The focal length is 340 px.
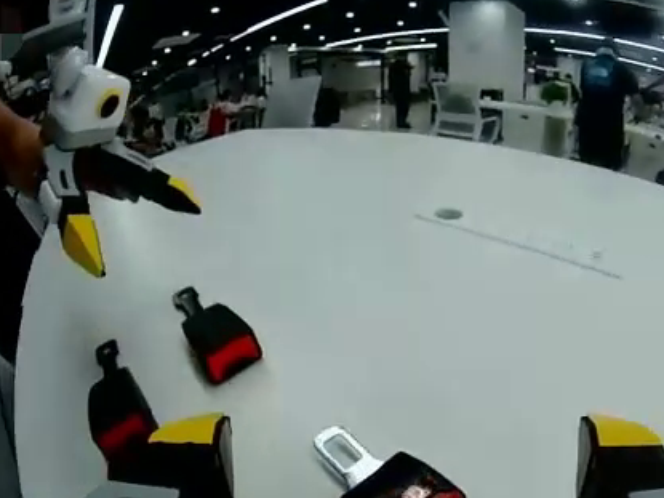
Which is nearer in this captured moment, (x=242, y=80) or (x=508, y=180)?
(x=508, y=180)

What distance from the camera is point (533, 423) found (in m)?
0.17

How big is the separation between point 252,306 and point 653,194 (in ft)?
3.11

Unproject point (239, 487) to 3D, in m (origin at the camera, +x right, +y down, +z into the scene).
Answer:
(-0.065, 0.143, 0.166)

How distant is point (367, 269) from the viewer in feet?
1.25

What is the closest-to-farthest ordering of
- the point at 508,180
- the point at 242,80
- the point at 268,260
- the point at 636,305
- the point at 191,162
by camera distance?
1. the point at 636,305
2. the point at 268,260
3. the point at 508,180
4. the point at 191,162
5. the point at 242,80

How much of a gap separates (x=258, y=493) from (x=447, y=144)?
1.12 m

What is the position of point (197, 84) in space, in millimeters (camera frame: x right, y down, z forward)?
(-2857, -3341, 5953)

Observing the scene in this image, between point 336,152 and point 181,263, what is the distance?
2.144ft

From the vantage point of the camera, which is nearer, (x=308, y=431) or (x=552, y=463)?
(x=552, y=463)

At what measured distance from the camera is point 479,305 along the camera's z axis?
0.29 m

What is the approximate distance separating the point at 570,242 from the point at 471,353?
0.28 meters

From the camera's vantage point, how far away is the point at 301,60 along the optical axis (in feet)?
19.15

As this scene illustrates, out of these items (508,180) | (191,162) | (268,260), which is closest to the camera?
(268,260)

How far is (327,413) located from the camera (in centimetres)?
21.3

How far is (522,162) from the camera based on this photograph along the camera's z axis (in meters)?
0.81

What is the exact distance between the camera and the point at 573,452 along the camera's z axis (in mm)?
142

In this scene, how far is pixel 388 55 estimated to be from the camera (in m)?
5.64

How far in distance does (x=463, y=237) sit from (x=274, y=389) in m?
0.31

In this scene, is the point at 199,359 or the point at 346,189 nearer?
the point at 199,359

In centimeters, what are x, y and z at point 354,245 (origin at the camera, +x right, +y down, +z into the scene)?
(2.9, -0.4, 43.8)

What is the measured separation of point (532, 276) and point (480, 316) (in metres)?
0.10

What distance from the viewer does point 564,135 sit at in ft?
7.71
